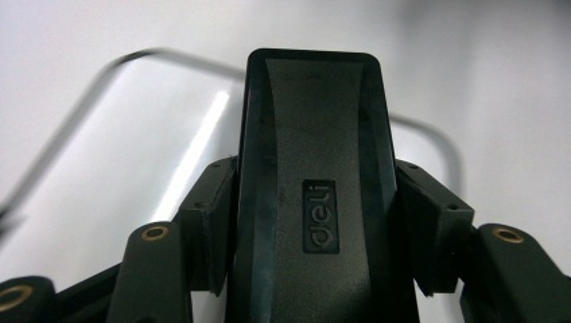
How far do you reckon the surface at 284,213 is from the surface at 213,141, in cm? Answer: Best guess: 6.1 cm.
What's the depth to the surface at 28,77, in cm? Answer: About 13.6 cm.
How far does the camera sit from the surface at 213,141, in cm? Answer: 12.4 cm from the camera.
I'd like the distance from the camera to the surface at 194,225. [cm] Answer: Approximately 6.4 cm.
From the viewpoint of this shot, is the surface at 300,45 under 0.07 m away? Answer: Nope.
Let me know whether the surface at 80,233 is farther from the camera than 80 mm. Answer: Yep.
